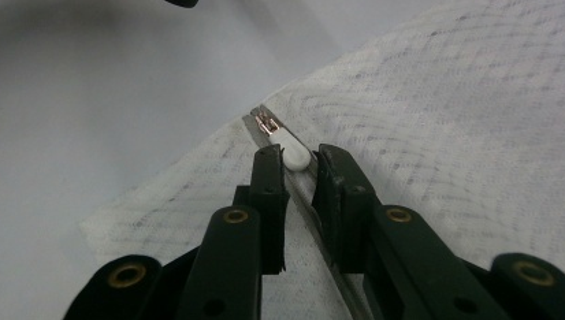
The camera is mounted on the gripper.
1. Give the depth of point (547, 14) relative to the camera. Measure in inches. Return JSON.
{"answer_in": 4.7}
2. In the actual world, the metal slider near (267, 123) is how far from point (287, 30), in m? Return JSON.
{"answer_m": 0.054}
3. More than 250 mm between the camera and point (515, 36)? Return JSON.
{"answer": false}
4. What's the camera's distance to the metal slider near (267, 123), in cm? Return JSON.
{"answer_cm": 12.7}
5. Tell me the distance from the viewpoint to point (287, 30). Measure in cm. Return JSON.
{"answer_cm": 14.8}
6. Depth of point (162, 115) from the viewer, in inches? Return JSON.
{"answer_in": 5.6}
